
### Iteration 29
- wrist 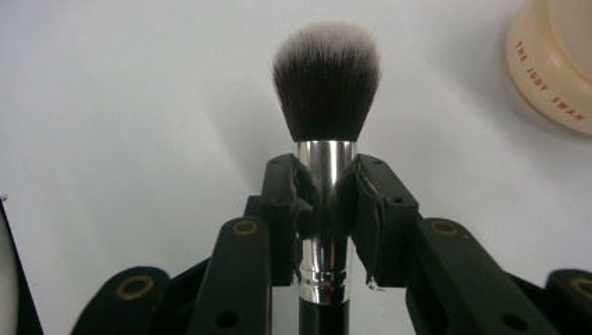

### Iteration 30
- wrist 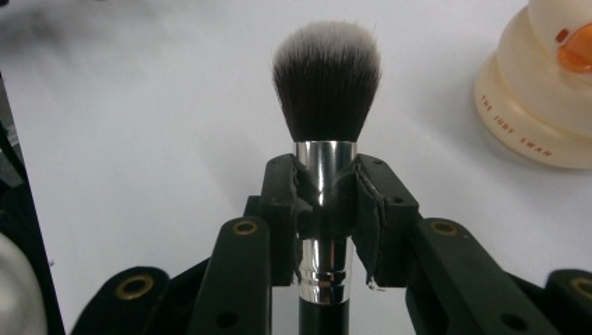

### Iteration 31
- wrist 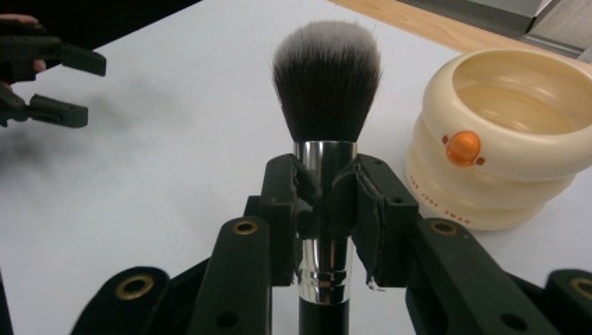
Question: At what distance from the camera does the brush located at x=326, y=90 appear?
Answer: 9.0 centimetres

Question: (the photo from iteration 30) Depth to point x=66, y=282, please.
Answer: 19.2 centimetres

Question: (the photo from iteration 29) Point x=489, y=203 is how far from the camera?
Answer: 16.7 centimetres

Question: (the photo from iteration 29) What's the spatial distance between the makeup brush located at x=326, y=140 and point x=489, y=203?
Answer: 12.7 centimetres

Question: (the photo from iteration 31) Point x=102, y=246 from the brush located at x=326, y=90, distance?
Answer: 25.9 centimetres

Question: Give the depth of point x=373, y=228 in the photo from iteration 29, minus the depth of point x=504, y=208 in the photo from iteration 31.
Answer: -11.7 centimetres

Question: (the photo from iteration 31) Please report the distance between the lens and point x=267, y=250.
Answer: 6.5 centimetres

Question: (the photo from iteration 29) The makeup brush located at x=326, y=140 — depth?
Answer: 9.1 centimetres

